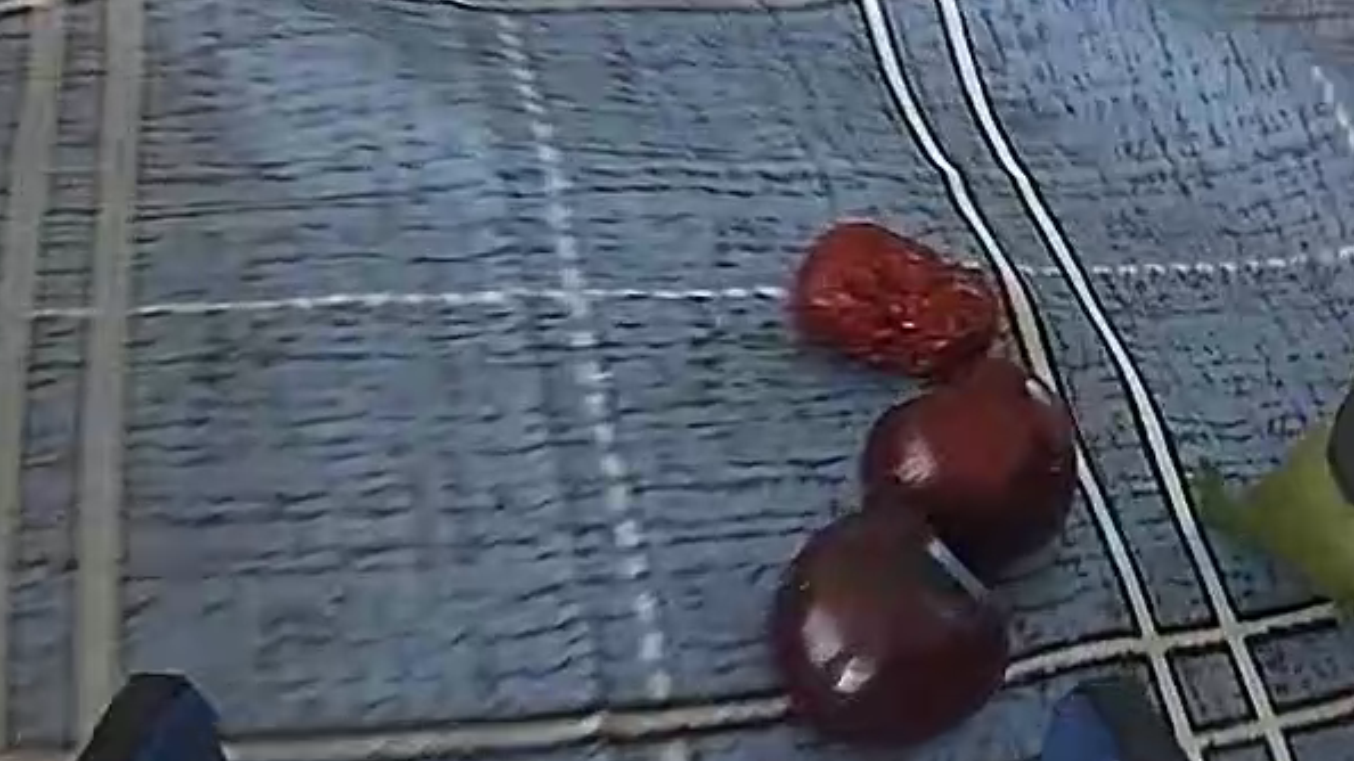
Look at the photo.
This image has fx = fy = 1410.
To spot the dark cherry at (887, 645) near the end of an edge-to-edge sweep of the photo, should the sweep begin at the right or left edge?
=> left
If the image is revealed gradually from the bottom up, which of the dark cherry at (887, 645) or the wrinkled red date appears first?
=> the dark cherry
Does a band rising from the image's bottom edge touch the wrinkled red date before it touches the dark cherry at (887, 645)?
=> no
